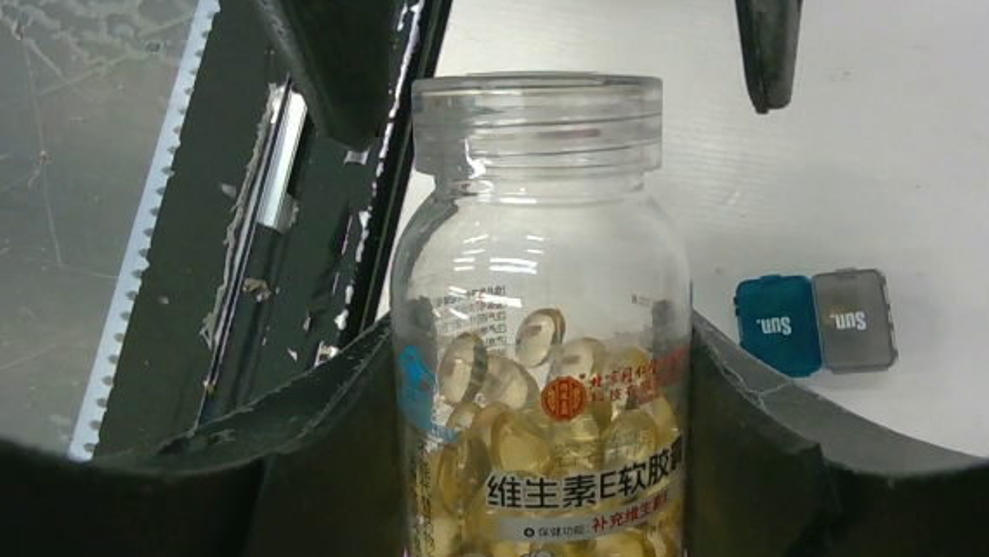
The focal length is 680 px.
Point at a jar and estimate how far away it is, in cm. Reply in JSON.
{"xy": [542, 278], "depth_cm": 9.4}
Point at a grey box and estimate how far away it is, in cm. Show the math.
Position in the image: (851, 295)
Endpoints: (847, 269), (862, 370)
Span in the image = √((862 - 847)² + (370 - 269)²) = 102 px
True span ≈ 3.9 cm
Depth = focal length × true span / span in the image = 680 × 3.9 / 102 = 26.0 cm
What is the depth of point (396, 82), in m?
0.335
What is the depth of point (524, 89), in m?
0.092
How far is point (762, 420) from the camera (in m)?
0.083
